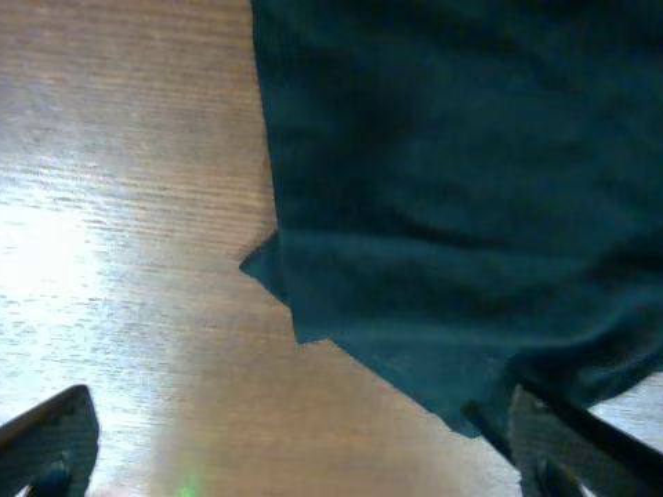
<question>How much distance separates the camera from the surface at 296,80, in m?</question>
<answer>0.111 m</answer>
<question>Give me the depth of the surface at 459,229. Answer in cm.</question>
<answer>13.2 cm</answer>
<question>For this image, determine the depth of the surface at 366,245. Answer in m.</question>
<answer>0.135 m</answer>
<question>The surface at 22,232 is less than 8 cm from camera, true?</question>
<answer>No</answer>
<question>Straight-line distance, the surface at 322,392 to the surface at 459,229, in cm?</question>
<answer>8.2 cm</answer>
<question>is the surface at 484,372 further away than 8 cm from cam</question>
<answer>Yes</answer>
